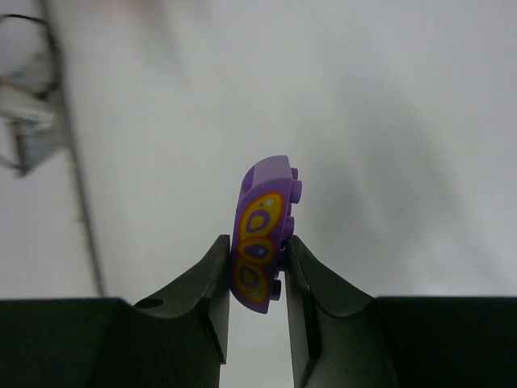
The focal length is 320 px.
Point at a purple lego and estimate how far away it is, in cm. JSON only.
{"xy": [271, 186], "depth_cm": 12.0}
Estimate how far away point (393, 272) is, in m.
0.307
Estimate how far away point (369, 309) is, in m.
0.040
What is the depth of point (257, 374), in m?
0.350
